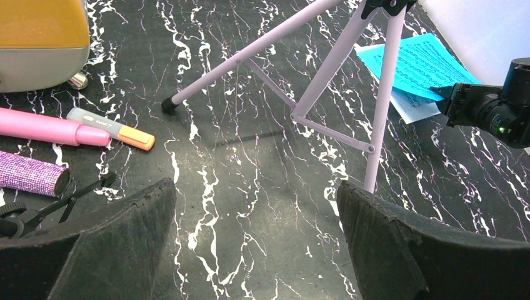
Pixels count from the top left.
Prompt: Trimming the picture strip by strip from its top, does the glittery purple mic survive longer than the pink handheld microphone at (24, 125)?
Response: yes

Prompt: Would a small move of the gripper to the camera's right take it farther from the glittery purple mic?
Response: yes

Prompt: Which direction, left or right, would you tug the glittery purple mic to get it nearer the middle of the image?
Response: right

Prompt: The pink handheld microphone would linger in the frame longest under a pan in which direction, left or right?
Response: left

